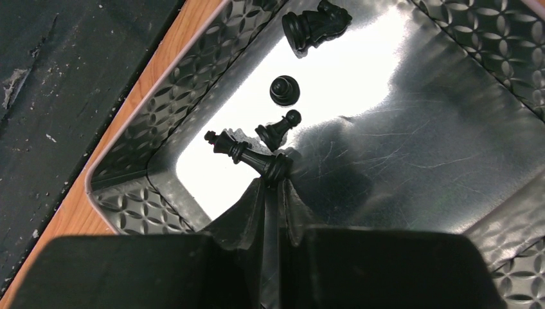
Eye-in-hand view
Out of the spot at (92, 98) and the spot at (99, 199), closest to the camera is the spot at (99, 199).
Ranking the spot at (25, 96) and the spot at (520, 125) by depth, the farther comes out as the spot at (25, 96).
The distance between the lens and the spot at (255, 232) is eight centimetres.
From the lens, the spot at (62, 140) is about nineteen centimetres away.
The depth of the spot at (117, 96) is seventeen centimetres.
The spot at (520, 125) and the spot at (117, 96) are twenty-two centimetres apart.
